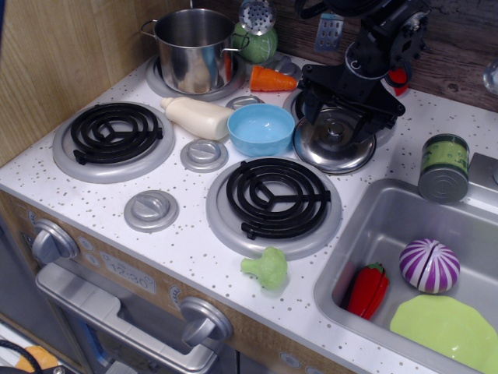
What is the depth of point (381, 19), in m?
0.301
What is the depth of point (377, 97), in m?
0.432
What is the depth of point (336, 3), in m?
0.265
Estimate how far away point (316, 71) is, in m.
0.437
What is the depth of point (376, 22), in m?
0.303
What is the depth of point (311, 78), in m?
0.437
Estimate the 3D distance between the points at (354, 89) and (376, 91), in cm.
3.1
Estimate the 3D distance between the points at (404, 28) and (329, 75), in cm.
11.9
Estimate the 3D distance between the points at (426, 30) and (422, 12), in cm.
5.1
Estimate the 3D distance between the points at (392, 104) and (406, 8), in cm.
13.6
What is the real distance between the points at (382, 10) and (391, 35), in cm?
3.2
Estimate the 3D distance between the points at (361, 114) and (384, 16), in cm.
15.9
